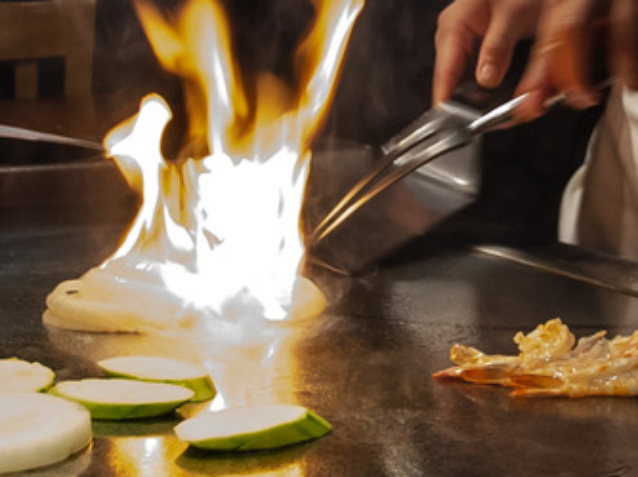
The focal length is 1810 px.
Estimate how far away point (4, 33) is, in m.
1.939
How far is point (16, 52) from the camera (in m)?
1.954
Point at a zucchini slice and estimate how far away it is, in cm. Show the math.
Location: (253, 428)
Edges: (174, 432), (329, 424)
Size in pixels = √((329 - 174)² + (432 - 424)²) = 155 px
Actual size ≈ 6.0 cm
Depth = focal length × actual size / size in pixels = 1810 × 6.0 / 155 = 70.1 cm
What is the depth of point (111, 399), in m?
0.739
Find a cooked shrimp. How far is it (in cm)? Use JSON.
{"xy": [568, 365], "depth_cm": 79.7}
